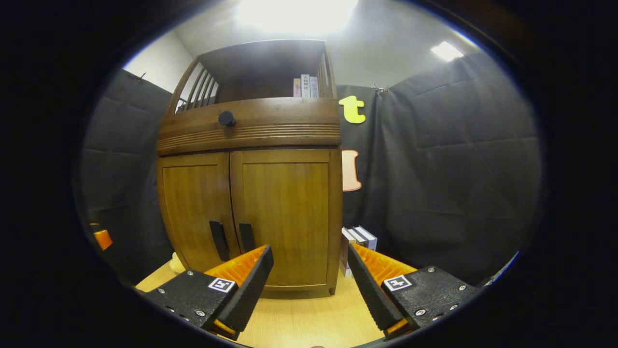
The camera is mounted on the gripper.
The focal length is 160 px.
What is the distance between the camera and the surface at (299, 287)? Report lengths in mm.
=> 378 millimetres
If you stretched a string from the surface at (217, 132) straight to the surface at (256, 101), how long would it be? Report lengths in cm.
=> 13.9 centimetres
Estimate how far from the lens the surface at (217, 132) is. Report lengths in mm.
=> 336 millimetres
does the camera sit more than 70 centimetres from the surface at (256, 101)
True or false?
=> False
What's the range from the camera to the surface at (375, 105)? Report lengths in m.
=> 1.016 metres
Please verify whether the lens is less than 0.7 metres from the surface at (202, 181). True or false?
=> True
